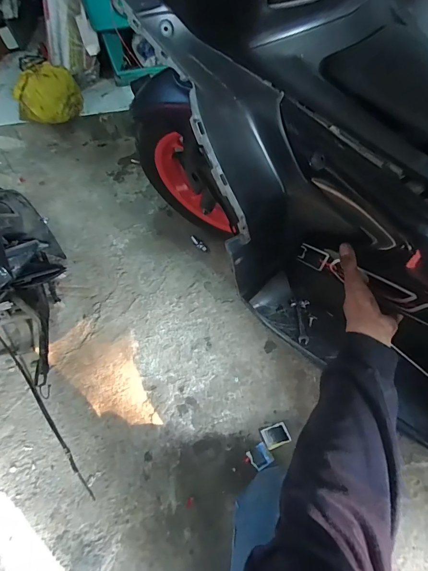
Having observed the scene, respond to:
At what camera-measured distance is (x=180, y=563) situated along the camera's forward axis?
690 millimetres

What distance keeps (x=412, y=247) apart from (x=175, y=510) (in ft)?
2.287

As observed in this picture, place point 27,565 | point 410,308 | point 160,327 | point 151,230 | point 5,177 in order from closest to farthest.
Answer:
point 410,308 < point 27,565 < point 160,327 < point 151,230 < point 5,177

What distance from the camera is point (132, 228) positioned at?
48.25 inches

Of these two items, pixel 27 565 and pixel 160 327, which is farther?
pixel 160 327

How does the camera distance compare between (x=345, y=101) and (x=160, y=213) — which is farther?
(x=160, y=213)

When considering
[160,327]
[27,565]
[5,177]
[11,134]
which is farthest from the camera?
[11,134]

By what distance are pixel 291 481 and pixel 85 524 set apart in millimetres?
627

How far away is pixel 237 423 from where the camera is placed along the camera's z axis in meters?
0.826

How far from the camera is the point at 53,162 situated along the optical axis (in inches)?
58.20

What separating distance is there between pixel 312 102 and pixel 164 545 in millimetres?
843

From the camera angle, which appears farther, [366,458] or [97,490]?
[97,490]

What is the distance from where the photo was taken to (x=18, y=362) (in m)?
0.954

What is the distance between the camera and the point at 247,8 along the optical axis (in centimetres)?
41.9

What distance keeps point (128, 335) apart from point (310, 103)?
2.479 ft

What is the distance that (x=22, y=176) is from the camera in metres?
1.439

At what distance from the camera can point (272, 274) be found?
71.5cm

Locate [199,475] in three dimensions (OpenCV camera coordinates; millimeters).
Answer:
(-32, 427, 773)

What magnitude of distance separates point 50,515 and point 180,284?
0.648 metres

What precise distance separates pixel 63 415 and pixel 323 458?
74.9 centimetres

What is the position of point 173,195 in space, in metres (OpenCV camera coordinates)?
(-0.121, -0.271, 1.030)

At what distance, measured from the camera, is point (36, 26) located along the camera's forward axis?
6.896ft

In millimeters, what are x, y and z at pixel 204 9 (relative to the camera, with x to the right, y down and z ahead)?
(-12, -344, 430)
